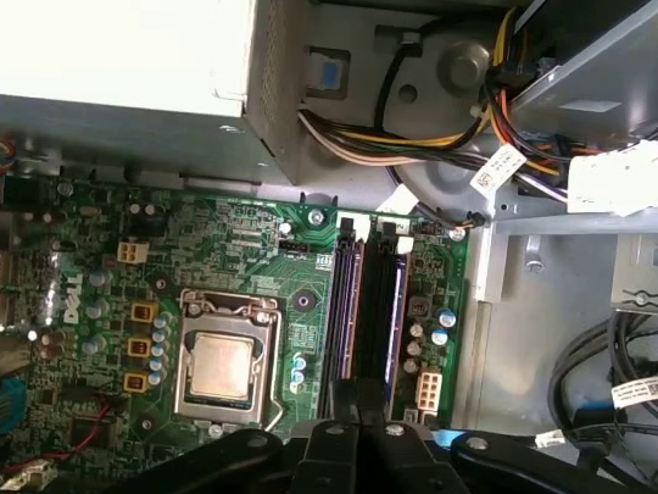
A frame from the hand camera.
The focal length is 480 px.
the surface at (x=357, y=286) depth (from camera): 22.7cm
measured depth of the surface at (x=282, y=168): 19.2cm
depth at the surface at (x=386, y=107): 25.6cm
3D dist the surface at (x=357, y=286) to the surface at (x=386, y=107): 9.8cm
